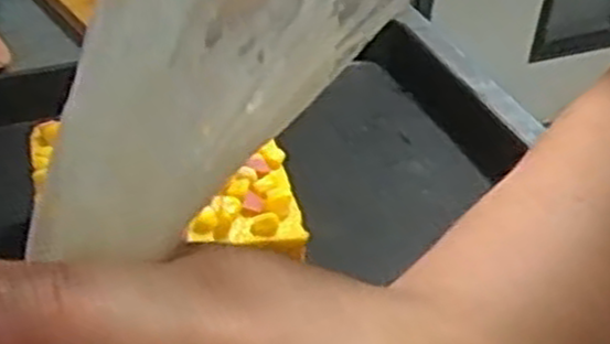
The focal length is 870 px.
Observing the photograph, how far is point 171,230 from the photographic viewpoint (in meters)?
0.18

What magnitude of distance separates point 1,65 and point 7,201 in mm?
92

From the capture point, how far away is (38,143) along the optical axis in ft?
1.35

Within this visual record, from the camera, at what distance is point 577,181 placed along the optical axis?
251 mm

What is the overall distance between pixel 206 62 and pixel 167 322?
4.9cm

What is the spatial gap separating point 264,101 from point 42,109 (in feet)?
1.23

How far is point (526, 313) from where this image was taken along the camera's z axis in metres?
0.21

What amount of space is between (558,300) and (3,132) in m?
0.39

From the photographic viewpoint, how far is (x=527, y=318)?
0.21 metres

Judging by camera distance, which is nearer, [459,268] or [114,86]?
[114,86]

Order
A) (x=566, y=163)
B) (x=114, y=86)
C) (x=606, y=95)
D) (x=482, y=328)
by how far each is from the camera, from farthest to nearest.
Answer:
1. (x=606, y=95)
2. (x=566, y=163)
3. (x=482, y=328)
4. (x=114, y=86)

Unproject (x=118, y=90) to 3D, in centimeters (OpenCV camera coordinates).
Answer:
(-3.4, -1.5, 15.9)

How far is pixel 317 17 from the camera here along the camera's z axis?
0.573 feet

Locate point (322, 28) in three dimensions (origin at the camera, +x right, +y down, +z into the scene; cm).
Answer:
(0.4, -2.9, 17.7)

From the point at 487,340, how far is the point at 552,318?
0.02m

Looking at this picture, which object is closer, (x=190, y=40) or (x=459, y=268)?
(x=190, y=40)

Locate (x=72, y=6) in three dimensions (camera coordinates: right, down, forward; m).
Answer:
(-0.164, -0.117, 0.613)

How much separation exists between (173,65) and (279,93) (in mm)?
26

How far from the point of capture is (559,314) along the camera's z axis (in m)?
0.21

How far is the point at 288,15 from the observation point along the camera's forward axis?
0.561 ft

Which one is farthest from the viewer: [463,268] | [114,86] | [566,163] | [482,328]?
[566,163]

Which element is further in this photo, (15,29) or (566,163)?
(15,29)

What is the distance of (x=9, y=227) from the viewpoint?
1.778ft
